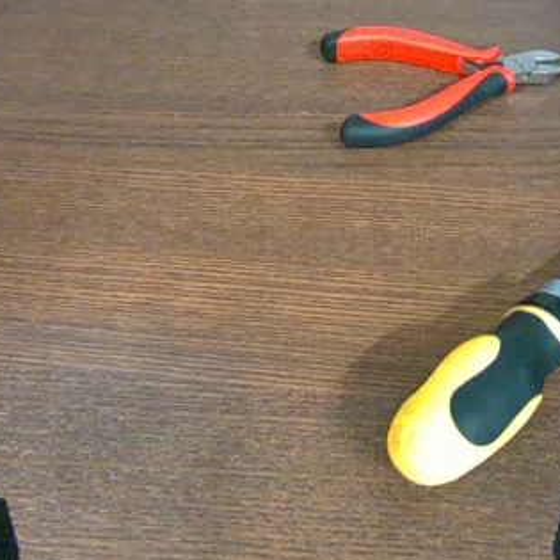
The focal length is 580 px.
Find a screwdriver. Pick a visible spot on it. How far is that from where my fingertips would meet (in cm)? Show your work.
Where the fingertips would meet: at (284, 525), depth ~ 9.5 cm
Screwdriver: at (475, 400), depth ~ 16.3 cm
Ahead = object depth - fingertip depth = 16.3 - 9.5 = 6.8 cm
Right of the fingertips ~ 5.3 cm
Down from the fingertips ~ -1.1 cm
Distance = sqrt(ahead**2 + right**2 + down**2) = sqrt(6.8**2 + 5.3**2 + (-1.1)**2) = 8.7 cm
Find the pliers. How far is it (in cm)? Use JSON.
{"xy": [495, 73], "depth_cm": 25.2}
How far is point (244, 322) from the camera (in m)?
0.212
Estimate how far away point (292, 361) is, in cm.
20.4
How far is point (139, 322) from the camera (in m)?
0.213
